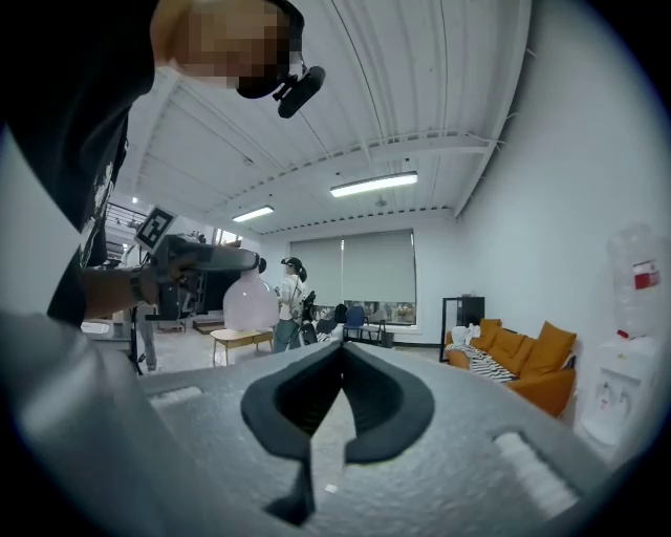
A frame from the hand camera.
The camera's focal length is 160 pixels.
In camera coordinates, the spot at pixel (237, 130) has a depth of 1.44 meters.
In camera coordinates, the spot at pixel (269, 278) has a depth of 4.88 meters.
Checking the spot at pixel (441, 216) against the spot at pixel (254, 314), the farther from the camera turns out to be the spot at pixel (441, 216).
